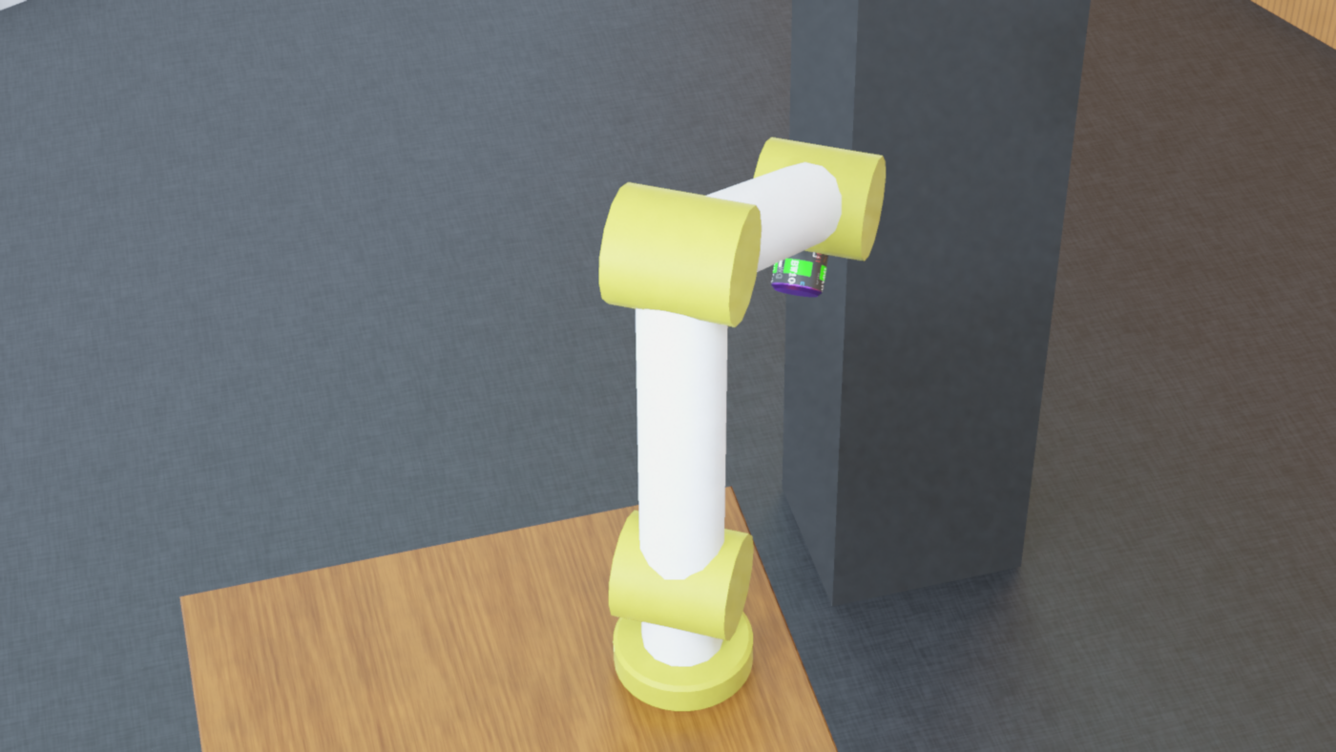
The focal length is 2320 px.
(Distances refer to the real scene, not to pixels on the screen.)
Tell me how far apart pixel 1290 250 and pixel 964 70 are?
1.424 meters

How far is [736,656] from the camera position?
2.143m

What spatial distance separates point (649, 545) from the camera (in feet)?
6.720

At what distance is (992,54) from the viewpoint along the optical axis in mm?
2858

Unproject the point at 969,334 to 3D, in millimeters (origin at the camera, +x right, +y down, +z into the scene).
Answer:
(411, -57, 3168)

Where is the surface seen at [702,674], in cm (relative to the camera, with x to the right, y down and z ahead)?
(3.2, 27.4, 212.8)

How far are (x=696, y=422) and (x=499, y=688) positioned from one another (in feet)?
1.253

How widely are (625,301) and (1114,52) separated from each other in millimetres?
2873

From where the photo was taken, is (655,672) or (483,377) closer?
(655,672)

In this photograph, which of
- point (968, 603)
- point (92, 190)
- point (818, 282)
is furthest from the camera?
point (92, 190)

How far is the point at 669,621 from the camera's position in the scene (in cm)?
208.1

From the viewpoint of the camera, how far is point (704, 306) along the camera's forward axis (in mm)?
1839

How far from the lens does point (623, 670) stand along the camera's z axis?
2.144m

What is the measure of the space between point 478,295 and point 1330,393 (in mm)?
1443

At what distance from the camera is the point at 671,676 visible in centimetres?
212.7

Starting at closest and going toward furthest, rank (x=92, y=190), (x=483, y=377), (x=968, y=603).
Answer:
1. (x=968, y=603)
2. (x=483, y=377)
3. (x=92, y=190)

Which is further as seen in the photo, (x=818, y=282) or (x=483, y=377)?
(x=483, y=377)

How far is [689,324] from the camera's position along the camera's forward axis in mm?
1874

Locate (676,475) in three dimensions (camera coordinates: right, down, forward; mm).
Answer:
(7, 85, 1979)

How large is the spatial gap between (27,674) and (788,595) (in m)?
1.133

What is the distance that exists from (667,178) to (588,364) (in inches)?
20.52

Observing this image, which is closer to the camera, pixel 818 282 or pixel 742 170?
pixel 818 282

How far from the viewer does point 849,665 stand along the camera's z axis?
3393 mm
